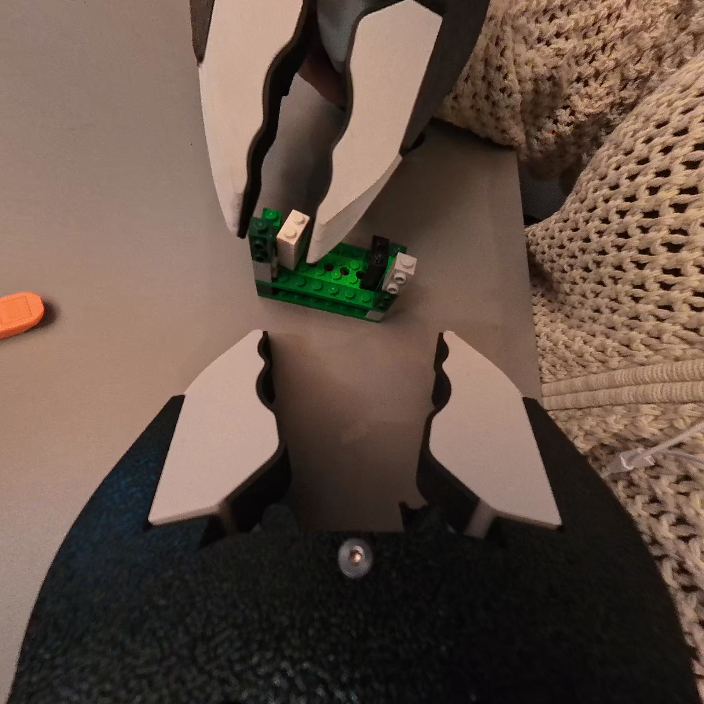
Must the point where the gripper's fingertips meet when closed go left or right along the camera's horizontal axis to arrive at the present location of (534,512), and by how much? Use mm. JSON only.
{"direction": "right", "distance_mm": 37}

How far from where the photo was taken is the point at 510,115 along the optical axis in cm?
20.2

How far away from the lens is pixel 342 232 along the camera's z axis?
0.415 ft

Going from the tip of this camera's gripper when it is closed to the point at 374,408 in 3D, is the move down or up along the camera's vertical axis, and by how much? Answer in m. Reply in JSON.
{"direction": "down", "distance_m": 0.037}

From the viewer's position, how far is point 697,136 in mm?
117

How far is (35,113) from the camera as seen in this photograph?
15.4cm

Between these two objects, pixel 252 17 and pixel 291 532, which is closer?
pixel 291 532

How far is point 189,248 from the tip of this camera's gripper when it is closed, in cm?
9.4

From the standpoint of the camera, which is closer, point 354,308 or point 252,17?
point 252,17

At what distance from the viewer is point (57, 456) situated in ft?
0.38

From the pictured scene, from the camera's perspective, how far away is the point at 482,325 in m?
0.17

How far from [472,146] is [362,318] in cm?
17.0

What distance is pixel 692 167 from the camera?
0.389ft

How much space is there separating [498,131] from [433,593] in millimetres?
274

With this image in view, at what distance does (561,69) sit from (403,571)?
10.68 inches

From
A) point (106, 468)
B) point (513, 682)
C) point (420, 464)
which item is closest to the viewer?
point (513, 682)

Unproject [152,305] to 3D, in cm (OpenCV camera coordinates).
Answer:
(-9.4, -2.2, 13.9)

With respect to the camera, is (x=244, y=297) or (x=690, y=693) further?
(x=244, y=297)

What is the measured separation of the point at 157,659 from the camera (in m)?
0.04

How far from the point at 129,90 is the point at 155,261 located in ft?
0.38

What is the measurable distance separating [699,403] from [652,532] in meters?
0.05

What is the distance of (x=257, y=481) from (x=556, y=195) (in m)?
0.48

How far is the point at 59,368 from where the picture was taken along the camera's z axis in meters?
0.12

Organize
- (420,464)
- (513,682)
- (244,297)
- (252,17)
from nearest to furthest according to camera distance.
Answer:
(513,682)
(420,464)
(252,17)
(244,297)

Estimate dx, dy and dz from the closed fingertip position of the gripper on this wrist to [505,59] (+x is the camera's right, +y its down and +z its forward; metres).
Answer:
(0.093, -0.168, 0.035)

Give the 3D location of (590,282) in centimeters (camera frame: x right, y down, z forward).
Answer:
(12.3, -3.6, 15.2)

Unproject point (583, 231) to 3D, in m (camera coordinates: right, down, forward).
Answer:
(0.124, -0.065, 0.159)
